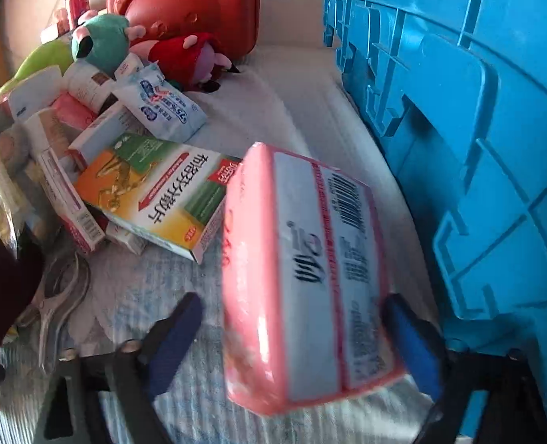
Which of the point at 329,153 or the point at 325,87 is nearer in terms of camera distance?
the point at 329,153

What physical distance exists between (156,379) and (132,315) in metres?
0.099

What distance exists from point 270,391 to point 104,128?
9.32 inches

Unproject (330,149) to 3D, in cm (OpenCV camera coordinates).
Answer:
(5.2, -6.7, 21.6)

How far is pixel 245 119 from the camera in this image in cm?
26.7

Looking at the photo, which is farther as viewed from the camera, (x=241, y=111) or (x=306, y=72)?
(x=306, y=72)

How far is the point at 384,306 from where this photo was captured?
10.0cm

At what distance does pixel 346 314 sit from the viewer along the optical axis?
90 millimetres

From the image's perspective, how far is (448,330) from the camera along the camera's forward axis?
0.113 metres

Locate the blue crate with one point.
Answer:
[491, 138]

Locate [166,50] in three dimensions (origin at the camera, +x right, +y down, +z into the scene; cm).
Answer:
(-15.3, -24.0, 25.7)

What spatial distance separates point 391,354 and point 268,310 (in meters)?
0.063

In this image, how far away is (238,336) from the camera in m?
0.089

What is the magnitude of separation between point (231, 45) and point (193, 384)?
451 mm

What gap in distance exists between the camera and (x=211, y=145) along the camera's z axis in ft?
0.771

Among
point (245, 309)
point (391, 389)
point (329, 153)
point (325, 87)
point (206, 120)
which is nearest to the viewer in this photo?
point (245, 309)

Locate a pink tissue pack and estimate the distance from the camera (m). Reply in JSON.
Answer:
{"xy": [307, 277], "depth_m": 0.091}

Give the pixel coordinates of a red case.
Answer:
(187, 2)

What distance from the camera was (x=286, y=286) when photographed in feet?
0.283

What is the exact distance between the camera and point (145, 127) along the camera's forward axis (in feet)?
0.690
